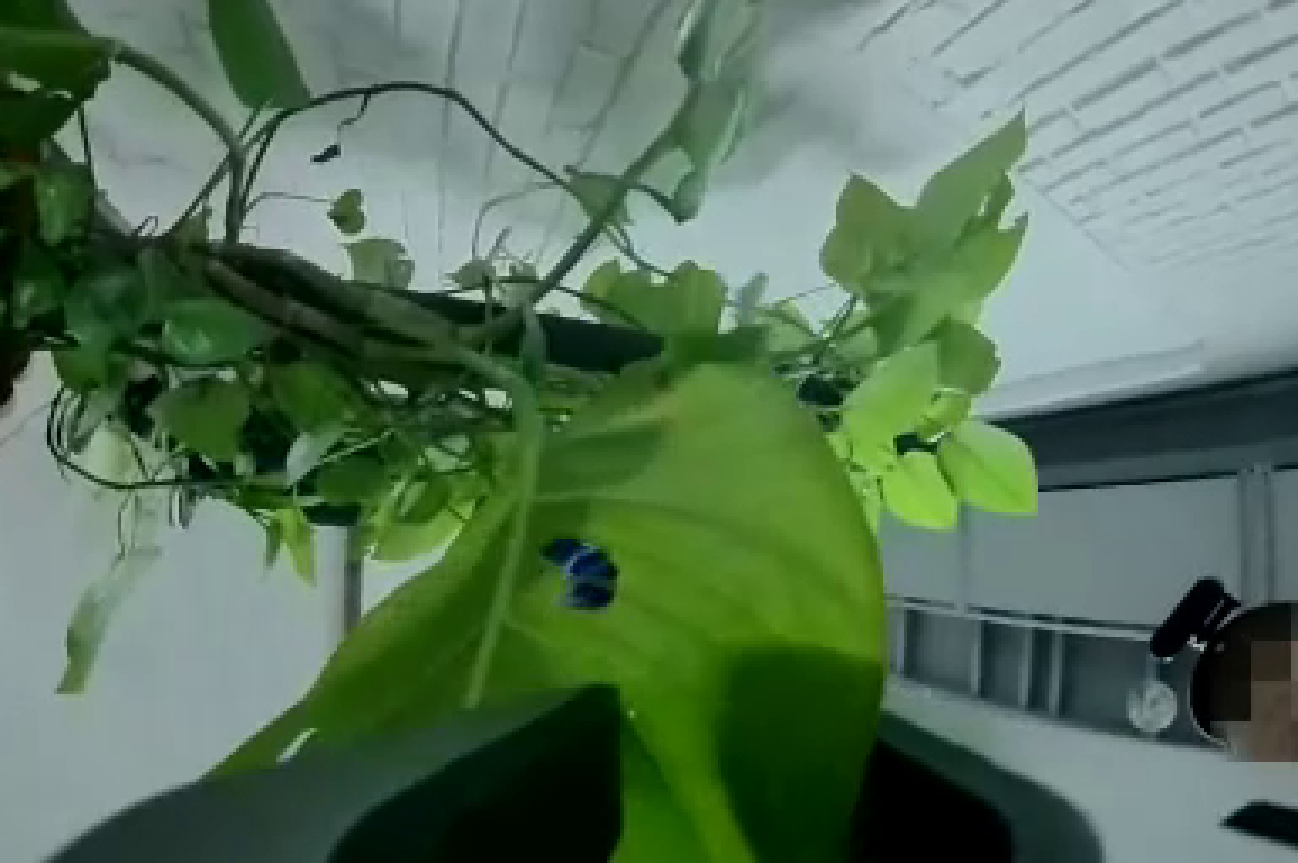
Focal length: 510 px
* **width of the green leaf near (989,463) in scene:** 13 centimeters.
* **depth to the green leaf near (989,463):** 64 centimeters.
